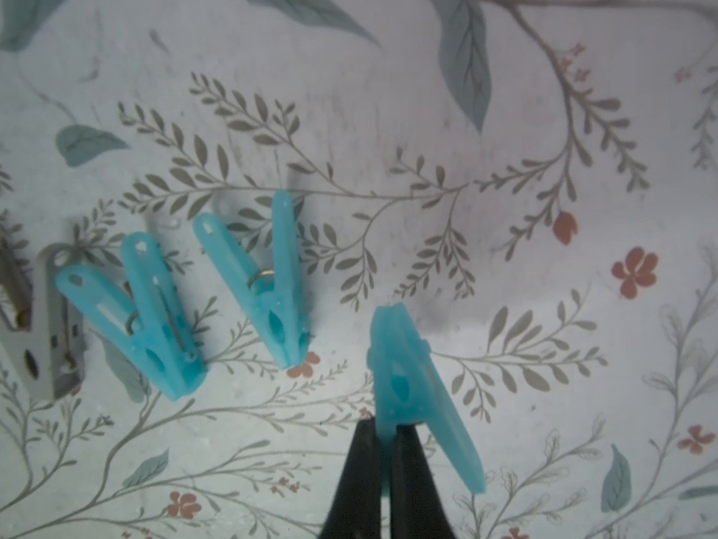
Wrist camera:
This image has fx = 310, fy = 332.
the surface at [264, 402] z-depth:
0.132 m
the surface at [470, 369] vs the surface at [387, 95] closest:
the surface at [387, 95]
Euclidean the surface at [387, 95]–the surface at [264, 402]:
0.117 m
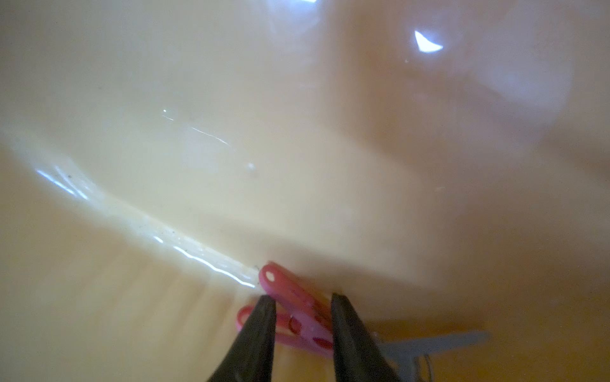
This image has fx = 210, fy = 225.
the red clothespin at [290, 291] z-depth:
0.104 m
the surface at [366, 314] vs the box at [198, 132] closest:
the box at [198, 132]
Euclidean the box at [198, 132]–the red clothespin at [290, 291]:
0.078 m
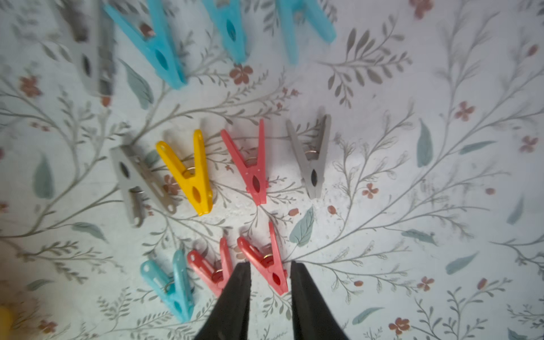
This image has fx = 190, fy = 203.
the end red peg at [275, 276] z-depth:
0.153 m
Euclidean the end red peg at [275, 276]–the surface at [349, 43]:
0.170 m
